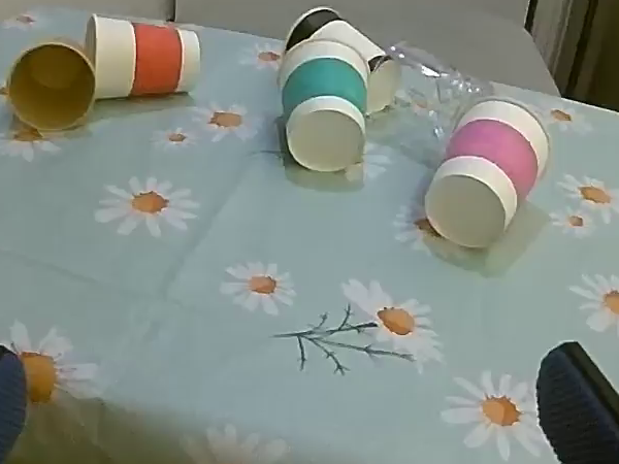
1. Which side edge of the image does the teal-banded cup @ [322, 72] fail to be nearer to than the brown paper cup @ [53, 77], right or left? Format: JSON
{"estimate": "left"}
2. Counting the brown paper cup @ [53, 77] and the teal-banded cup @ [322, 72], how many lie further right in the image than the teal-banded cup @ [322, 72]: none or one? Format: JSON
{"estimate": "none"}
